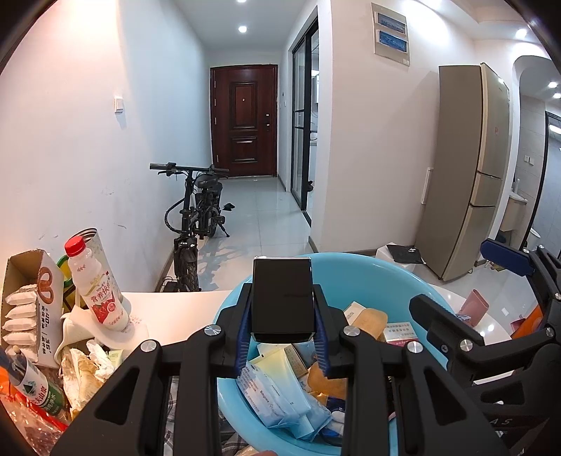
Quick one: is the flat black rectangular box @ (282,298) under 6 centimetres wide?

Yes.

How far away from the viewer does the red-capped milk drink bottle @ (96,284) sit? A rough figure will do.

Approx. 25 centimetres.

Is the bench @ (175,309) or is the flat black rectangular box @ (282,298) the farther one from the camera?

The bench.

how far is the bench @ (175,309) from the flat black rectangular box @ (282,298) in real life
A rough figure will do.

Approx. 36 centimetres.

